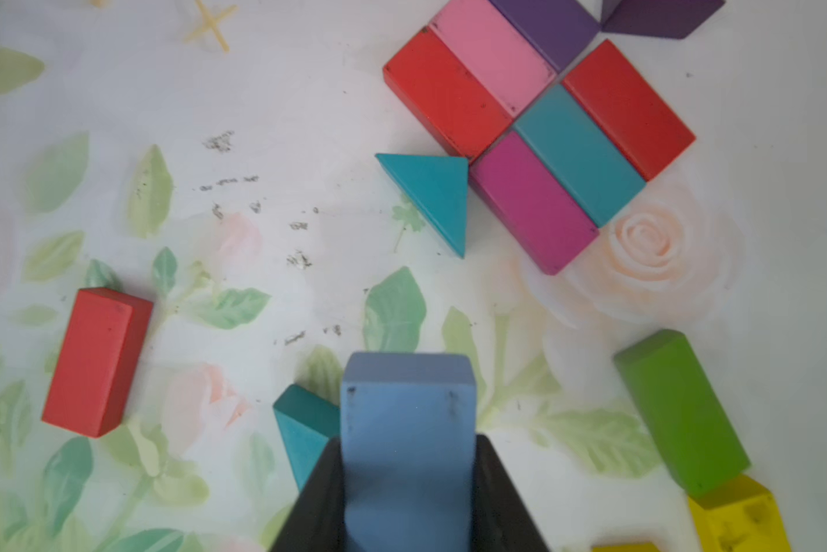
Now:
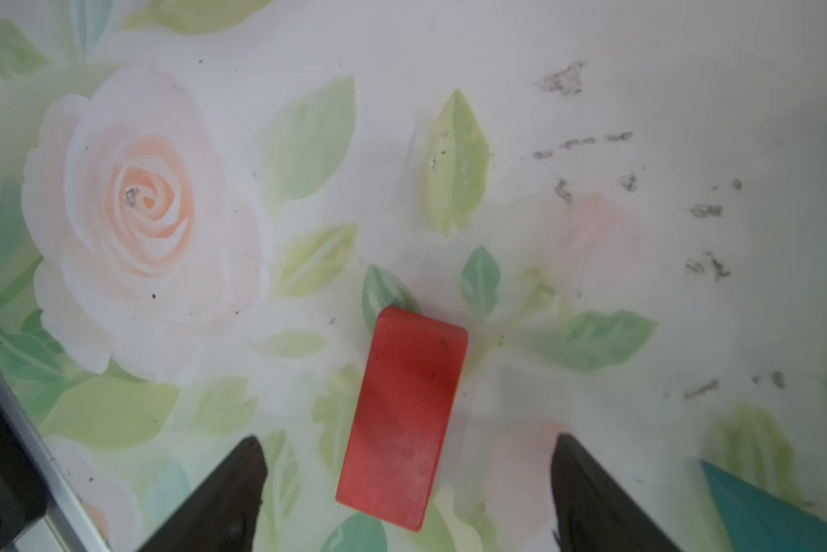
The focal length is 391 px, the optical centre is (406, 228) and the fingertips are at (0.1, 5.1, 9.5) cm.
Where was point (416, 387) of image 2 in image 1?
[101, 338]
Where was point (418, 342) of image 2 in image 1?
[103, 307]
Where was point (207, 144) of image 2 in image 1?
out of view
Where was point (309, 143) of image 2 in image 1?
[55, 175]
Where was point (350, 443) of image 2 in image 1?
[54, 378]
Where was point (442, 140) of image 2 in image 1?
[143, 176]
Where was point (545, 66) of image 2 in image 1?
[209, 133]
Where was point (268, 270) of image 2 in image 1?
[20, 262]
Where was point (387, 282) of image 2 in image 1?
[103, 270]
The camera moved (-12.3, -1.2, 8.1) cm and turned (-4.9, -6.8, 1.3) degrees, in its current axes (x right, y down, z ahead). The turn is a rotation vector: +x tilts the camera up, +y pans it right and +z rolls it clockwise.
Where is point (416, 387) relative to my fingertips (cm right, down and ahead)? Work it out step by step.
In image 1: (101, 338)
Lens distortion: small
With the camera's turn undone = (101, 338) rotated by (4.9, 6.8, -1.3) degrees = (176, 301)
Shift in x = 176 - 416 = -240 px
Pixels from centre = 176 - 406 = -230 px
Depth = (focal length × move right - pixels from centre × move ahead) / shift = (391 × (-12.3) - (-230) × 8.1) / (-240) = (-4809.3 - (-1863)) / (-240) = -2946.3 / (-240) = 12.3 cm
Right of the camera ≈ 0.3 cm
Down from the camera ≈ 4.6 cm
Offset = (right, down, depth) - fingertips = (0.3, 4.6, 12.3) - (0.1, 5.1, 9.5) = (0.2, -0.5, 2.8) cm
Between the fingers? no
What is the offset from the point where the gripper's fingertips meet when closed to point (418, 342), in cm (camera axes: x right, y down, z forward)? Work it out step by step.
In image 1: (103, 307)
Lens distortion: small
With the camera's turn undone = (103, 307) rotated by (4.9, 6.8, -1.3) degrees = (176, 274)
Shift in x = 176 - 418 = -242 px
Pixels from centre = 176 - 406 = -230 px
Depth = (focal length × move right - pixels from centre × move ahead) / shift = (391 × (-12.3) - (-230) × 8.1) / (-242) = (-4809.3 - (-1863)) / (-242) = -2946.3 / (-242) = 12.2 cm
Right of the camera ≈ 0.4 cm
Down from the camera ≈ 3.3 cm
Offset = (right, down, depth) - fingertips = (0.4, 3.3, 12.2) - (0.1, 5.1, 9.5) = (0.3, -1.8, 2.7) cm
Between the fingers? no
